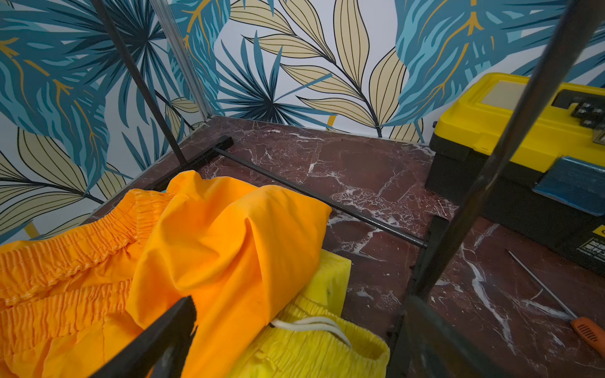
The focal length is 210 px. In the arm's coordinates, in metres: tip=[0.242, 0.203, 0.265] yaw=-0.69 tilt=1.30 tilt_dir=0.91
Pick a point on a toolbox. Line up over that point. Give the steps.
Toolbox: pixel (547, 198)
Where the gripper would land: (315, 368)
Offset right in the image ~ 0.333 m
Offset up in the image ~ 0.175 m
Image right, in the arm's axes = (cos(yaw), sin(yaw)) = (cos(-0.69), sin(-0.69)) = (0.771, -0.637)
Image up, in the arm's axes = (-sin(yaw), cos(yaw)) = (0.637, 0.771)
Move = offset right * image right + offset up * image up = 0.333 * (0.771, -0.637) + 0.175 * (0.637, 0.771) = (0.368, -0.077) m
New position = tip + move = (0.242, 0.203) + (0.368, -0.077) = (0.610, 0.126) m
Length of the move = sqrt(0.368**2 + (-0.077)**2) = 0.376 m
Lined up before the move (within 0.02 m)? 0.376 >= 0.02, so no
